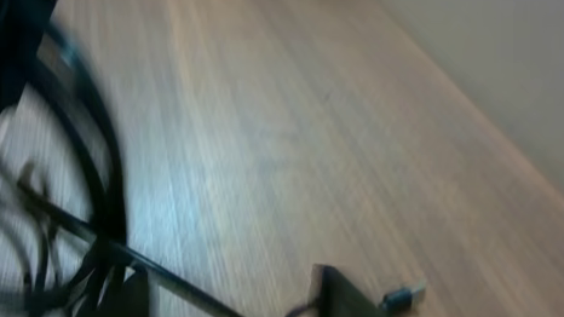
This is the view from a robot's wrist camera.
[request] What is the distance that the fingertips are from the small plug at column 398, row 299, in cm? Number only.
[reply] 19.7
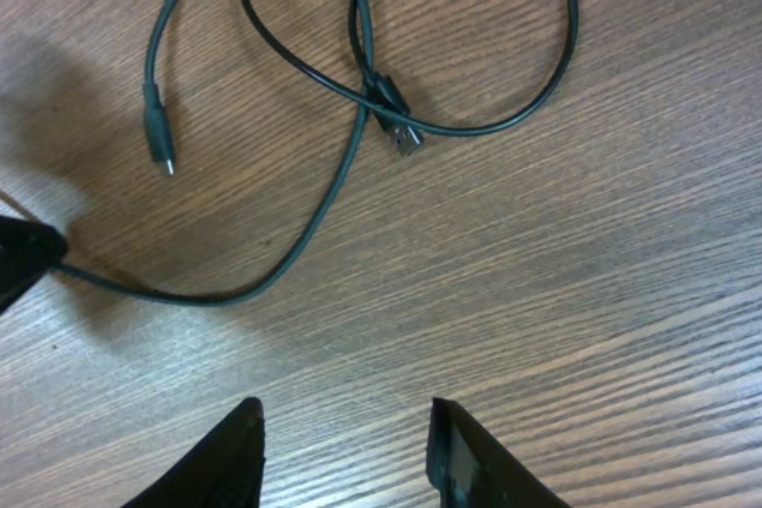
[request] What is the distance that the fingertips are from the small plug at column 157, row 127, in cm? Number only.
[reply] 17.0
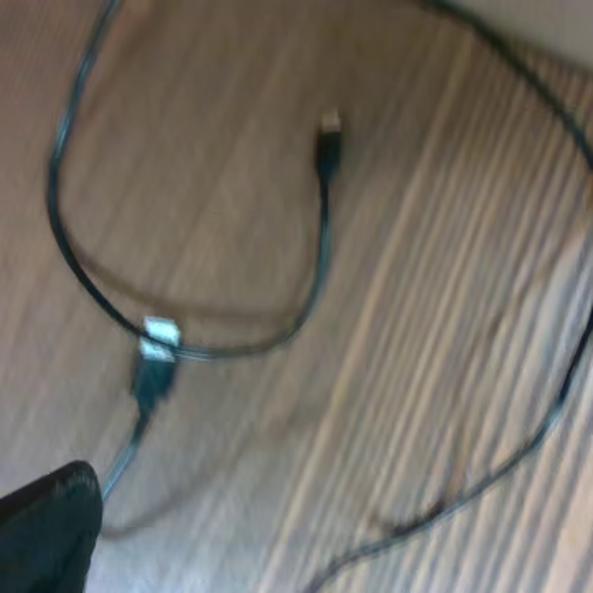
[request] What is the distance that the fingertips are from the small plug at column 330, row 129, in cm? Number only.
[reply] 15.5
